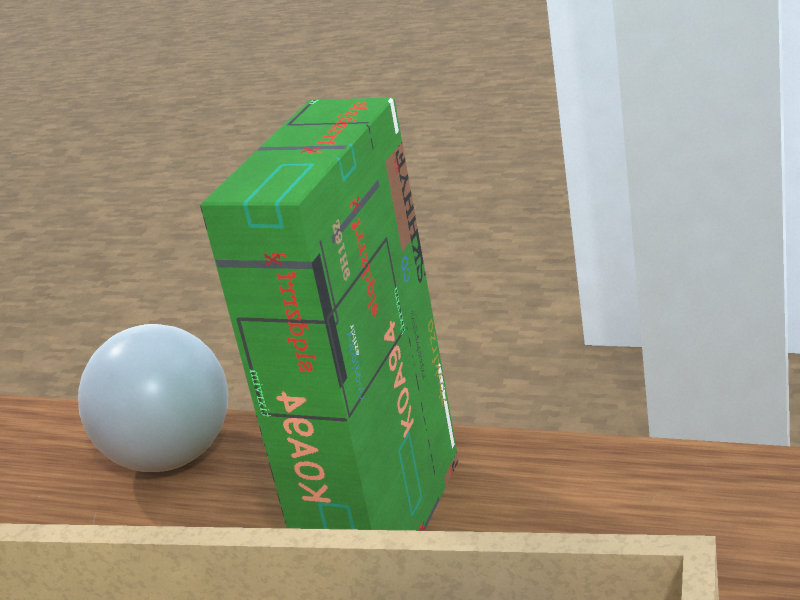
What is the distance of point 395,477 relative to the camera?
470 millimetres

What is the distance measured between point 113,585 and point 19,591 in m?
0.038

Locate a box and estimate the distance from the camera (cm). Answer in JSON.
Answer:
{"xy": [336, 319], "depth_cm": 41.7}

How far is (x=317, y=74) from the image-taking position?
12.505ft

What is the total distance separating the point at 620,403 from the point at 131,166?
5.944 ft

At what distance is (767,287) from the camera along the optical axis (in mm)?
1660

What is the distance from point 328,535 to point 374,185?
127mm

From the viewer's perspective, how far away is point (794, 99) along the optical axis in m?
1.856

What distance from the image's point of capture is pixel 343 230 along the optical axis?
420 millimetres

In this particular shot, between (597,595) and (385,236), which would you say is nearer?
(597,595)

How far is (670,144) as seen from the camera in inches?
63.11

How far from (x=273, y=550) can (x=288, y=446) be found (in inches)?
2.28

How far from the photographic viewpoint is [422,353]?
19.42 inches

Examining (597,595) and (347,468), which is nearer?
(597,595)

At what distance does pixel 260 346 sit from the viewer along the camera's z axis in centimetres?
42.3

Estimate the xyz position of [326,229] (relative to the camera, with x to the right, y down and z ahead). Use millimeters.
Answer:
(-24, -23, 407)

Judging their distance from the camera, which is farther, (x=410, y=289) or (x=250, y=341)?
(x=410, y=289)

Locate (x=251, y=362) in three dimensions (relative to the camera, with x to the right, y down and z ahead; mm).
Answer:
(-51, 22, 428)
